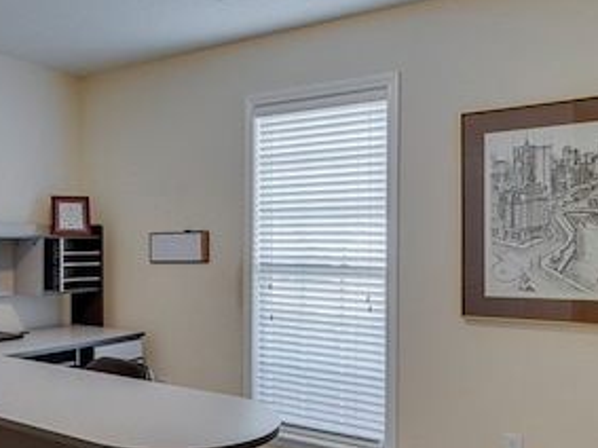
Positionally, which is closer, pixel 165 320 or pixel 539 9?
pixel 539 9

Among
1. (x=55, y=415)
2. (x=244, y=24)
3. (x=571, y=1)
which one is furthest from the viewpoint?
(x=244, y=24)

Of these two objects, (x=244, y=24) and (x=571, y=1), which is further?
(x=244, y=24)

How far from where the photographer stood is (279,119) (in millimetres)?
3836

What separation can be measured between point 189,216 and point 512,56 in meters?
2.01

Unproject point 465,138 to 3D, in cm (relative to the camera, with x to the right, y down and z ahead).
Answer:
(77, -40, 329)

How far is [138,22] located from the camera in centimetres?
354

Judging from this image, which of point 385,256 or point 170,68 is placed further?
point 170,68

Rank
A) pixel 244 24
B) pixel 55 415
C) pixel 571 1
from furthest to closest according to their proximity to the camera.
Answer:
pixel 244 24 → pixel 571 1 → pixel 55 415

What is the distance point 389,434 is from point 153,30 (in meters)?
2.56

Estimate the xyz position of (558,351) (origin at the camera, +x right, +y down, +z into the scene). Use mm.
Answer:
(1139, 583, 3074)

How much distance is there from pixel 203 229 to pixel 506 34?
1.95m

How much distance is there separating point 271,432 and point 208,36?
8.64 ft

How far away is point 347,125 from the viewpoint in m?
3.63

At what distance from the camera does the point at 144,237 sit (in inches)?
168

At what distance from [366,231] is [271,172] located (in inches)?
27.2

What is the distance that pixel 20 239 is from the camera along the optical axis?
396cm

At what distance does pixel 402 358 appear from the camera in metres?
3.40

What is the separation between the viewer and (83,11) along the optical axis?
11.0 ft

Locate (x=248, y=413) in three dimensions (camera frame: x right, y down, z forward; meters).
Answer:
(-0.17, 0.62, 2.08)

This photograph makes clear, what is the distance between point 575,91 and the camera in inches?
121

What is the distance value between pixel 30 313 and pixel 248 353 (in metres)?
1.52

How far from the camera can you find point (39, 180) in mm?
4232
